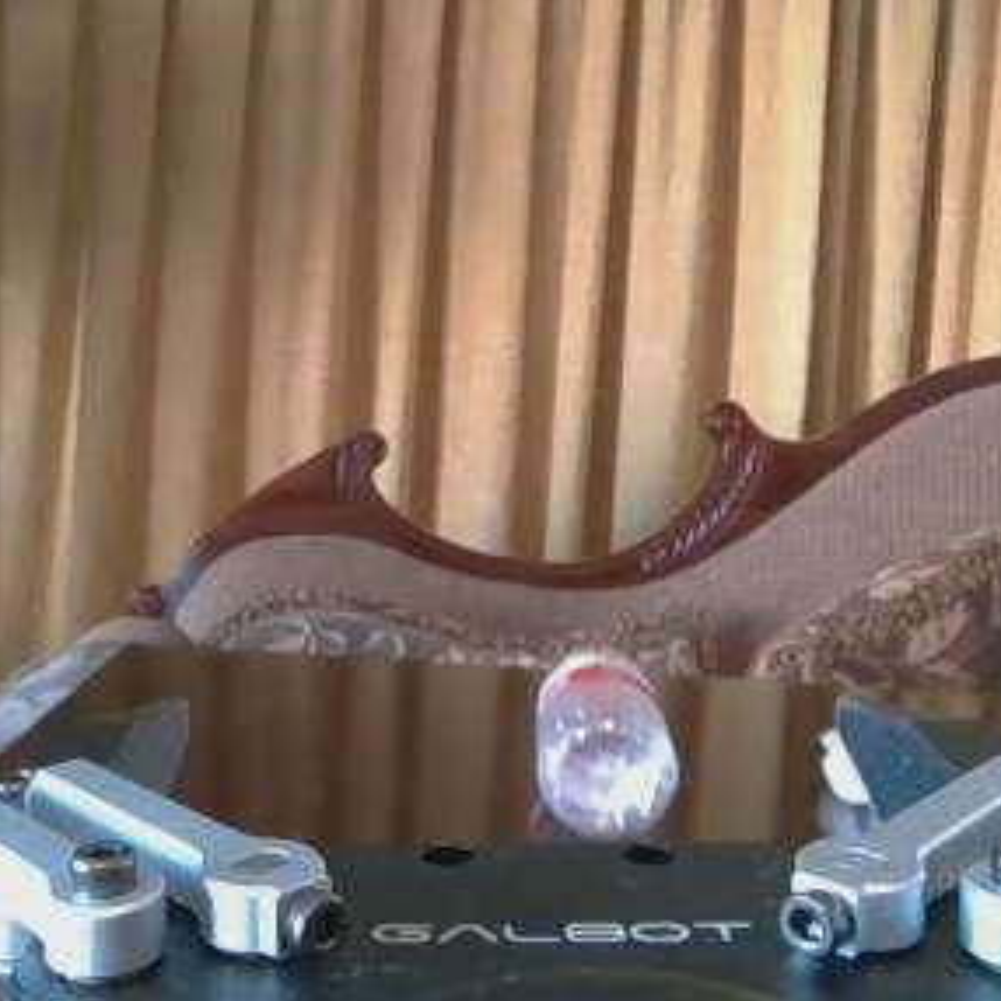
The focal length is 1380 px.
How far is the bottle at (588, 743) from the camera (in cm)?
61.2
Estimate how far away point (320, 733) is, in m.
0.774
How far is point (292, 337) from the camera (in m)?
2.680
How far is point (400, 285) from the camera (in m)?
2.676
